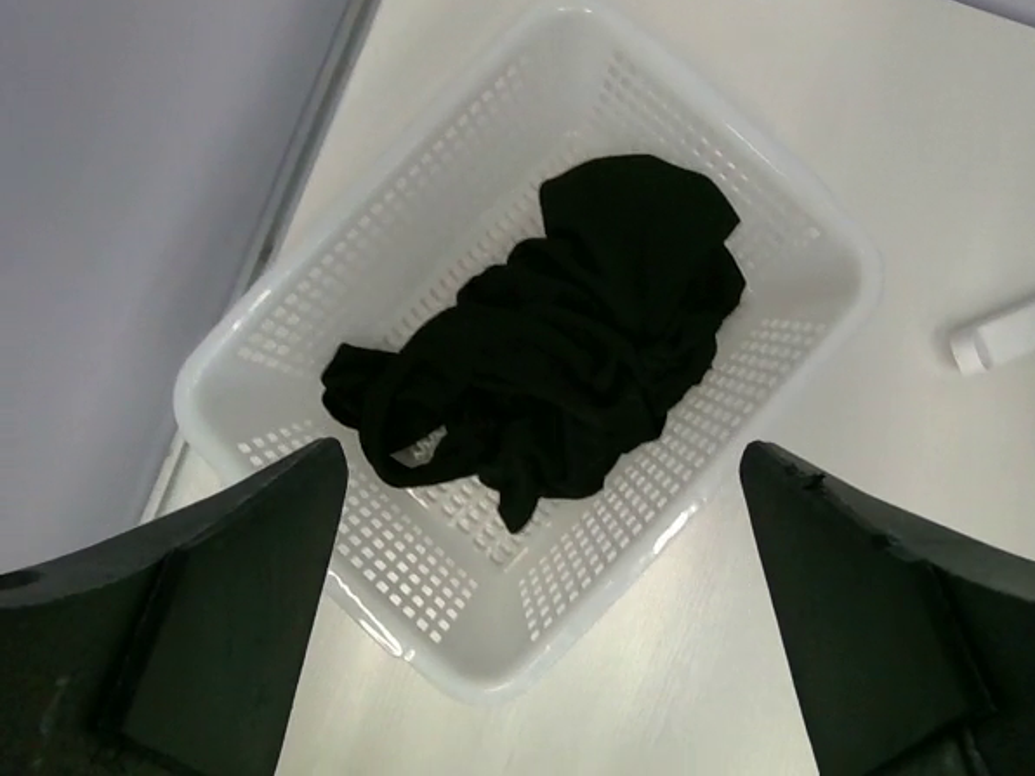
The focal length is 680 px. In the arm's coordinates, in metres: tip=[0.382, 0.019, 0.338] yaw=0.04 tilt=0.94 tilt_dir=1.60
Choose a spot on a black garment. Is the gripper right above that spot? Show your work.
Black garment: at (561, 358)
Spot straight below the gripper: (547, 429)
Offset right in the picture ≈ 0.008 m
Offset up in the picture ≈ 0.042 m
Picture right, in the arm's axes = (cos(yaw), sin(yaw)) = (cos(0.04), sin(0.04)) = (0.999, 0.040)
Picture up, in the arm's axes = (-sin(yaw), cos(yaw)) = (-0.040, 0.999)
Move = offset right × picture right + offset up × picture up = 0.008 × (0.999, 0.040) + 0.042 × (-0.040, 0.999) = (0.006, 0.042) m
New position = tip + move = (0.382, 0.019) + (0.006, 0.042) = (0.388, 0.061) m
Length of the move = √(0.006² + 0.042²) = 0.042 m
Lined up (within 0.02 m)? 0.042 ≥ 0.02, so no
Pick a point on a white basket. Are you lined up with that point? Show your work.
White basket: at (480, 603)
Spot straight below the gripper: (547, 429)
Offset right in the picture ≈ -0.042 m
Offset up in the picture ≈ -0.113 m
Picture right, in the arm's axes = (cos(yaw), sin(yaw)) = (cos(0.04), sin(0.04)) = (0.999, 0.040)
Picture up, in the arm's axes = (-sin(yaw), cos(yaw)) = (-0.040, 0.999)
Move = offset right × picture right + offset up × picture up = -0.042 × (0.999, 0.040) + (-0.113) × (-0.040, 0.999) = (-0.037, -0.115) m
New position = tip + move = (0.382, 0.019) + (-0.037, -0.115) = (0.345, -0.096) m
Length of the move = √((-0.037)² + (-0.115)²) = 0.121 m
Lined up (within 0.02 m)? 0.121 ≥ 0.02, so no
